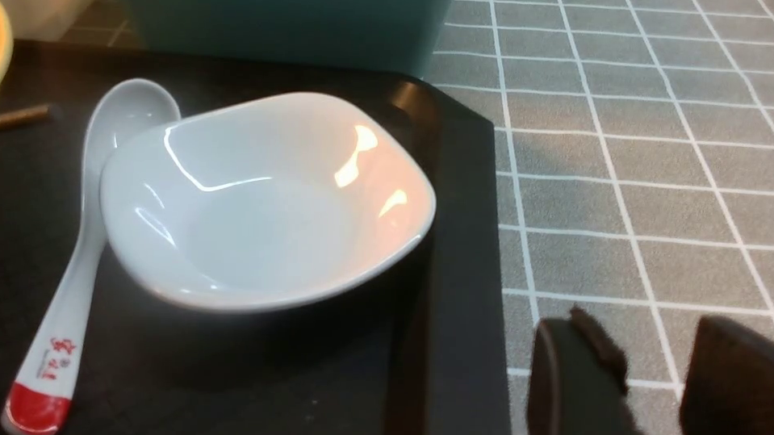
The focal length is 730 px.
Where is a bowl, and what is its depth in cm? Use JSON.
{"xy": [268, 197], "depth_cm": 32.9}
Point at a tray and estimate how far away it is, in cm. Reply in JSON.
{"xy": [361, 374], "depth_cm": 26.5}
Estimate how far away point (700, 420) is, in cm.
10.1
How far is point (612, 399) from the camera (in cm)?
8.7
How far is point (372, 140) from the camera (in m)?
0.327
